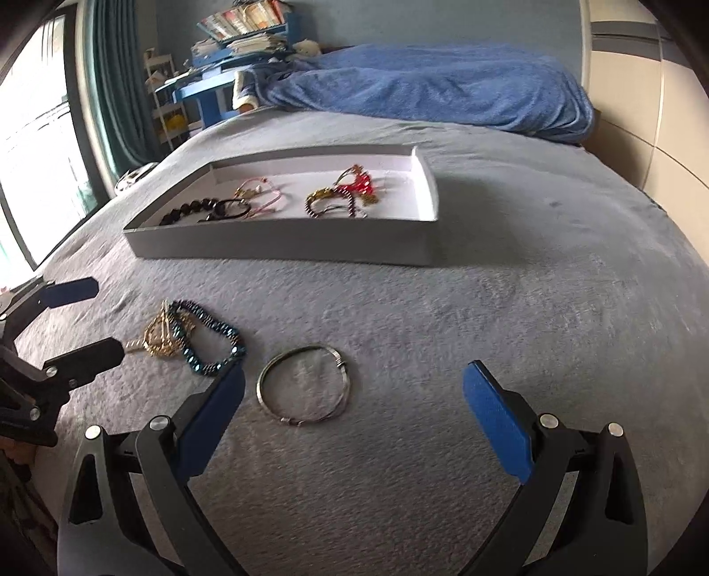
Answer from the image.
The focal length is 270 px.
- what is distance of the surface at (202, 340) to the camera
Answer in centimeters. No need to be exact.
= 15
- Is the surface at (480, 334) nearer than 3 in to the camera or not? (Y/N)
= N
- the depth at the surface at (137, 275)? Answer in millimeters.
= 204
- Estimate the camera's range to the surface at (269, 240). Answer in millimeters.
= 186
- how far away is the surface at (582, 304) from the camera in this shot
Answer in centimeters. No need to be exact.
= 15
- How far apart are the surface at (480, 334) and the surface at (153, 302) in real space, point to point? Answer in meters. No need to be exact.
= 0.24
